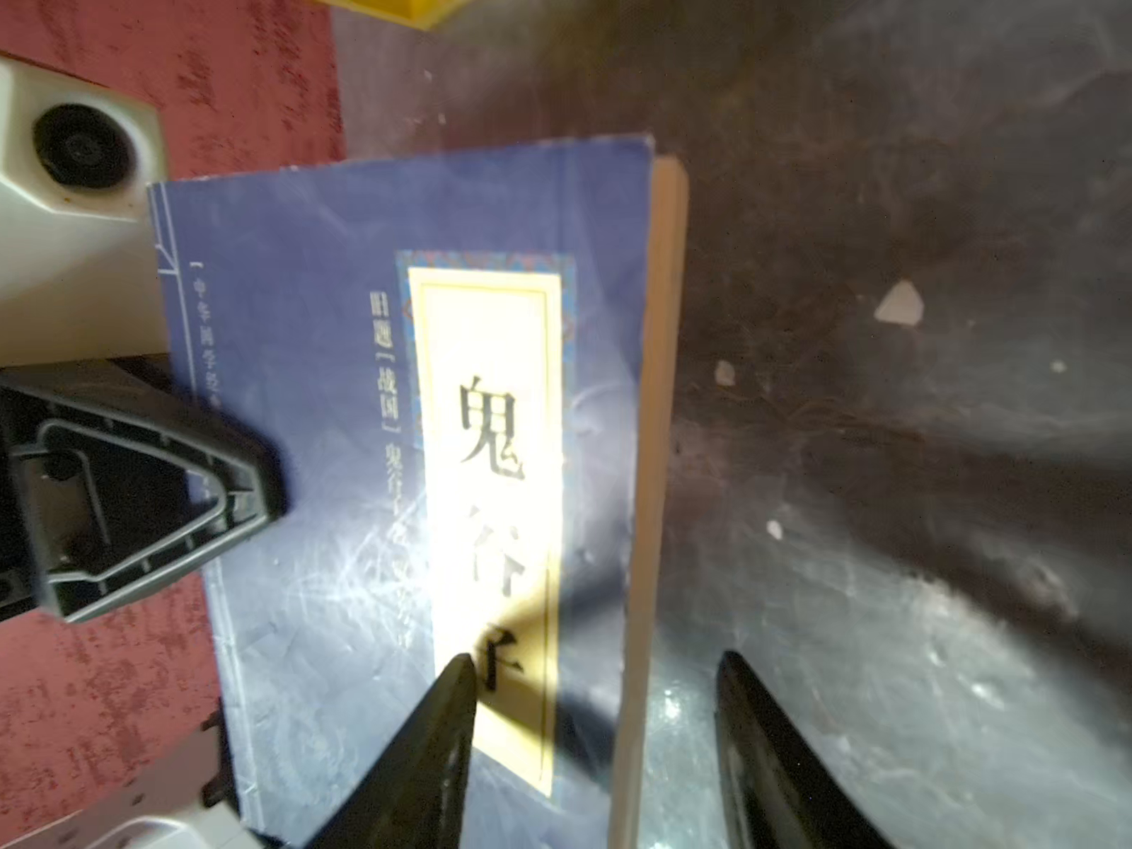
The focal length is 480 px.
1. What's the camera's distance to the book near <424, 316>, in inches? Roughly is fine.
3 inches
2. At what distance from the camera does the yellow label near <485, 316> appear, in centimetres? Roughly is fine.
8 centimetres
